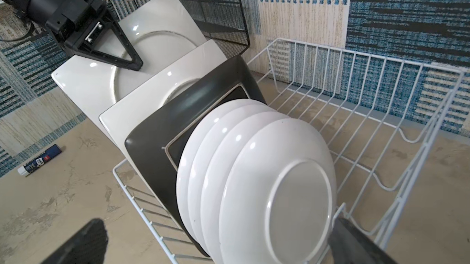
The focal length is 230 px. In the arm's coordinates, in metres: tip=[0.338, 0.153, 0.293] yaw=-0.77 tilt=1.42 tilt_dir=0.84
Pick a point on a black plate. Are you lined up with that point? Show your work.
Black plate: at (157, 140)
Where the gripper would land if it went straight down: below the picture
Offset right in the picture ≈ -0.090 m
Offset up in the picture ≈ 0.153 m
Picture right, in the arm's axes = (cos(yaw), sin(yaw)) = (cos(-0.77), sin(-0.77)) = (0.718, -0.696)
Picture up, in the arm's axes = (-sin(yaw), cos(yaw)) = (0.696, 0.718)
Move = offset right · picture right + offset up · picture up = -0.090 · (0.718, -0.696) + 0.153 · (0.696, 0.718) = (0.042, 0.172) m
New position = tip + move = (0.338, 0.153) + (0.042, 0.172) = (0.380, 0.325) m
Length of the move = √(0.042² + 0.172²) = 0.177 m
Lined up (within 0.02 m)? 0.177 ≥ 0.02, so no
